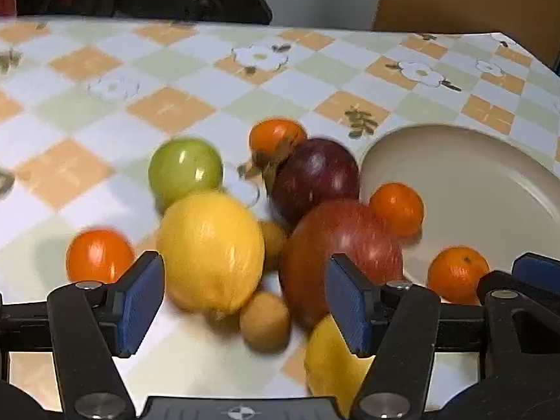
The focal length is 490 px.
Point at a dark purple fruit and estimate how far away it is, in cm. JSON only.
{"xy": [315, 174], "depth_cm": 27.4}
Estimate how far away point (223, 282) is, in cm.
22.3
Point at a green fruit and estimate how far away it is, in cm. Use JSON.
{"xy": [186, 169], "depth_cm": 28.3}
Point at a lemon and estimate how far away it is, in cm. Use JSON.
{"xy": [210, 252], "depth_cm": 22.5}
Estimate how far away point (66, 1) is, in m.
1.21
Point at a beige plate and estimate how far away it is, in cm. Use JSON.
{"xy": [485, 190], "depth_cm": 35.1}
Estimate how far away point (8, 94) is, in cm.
38.3
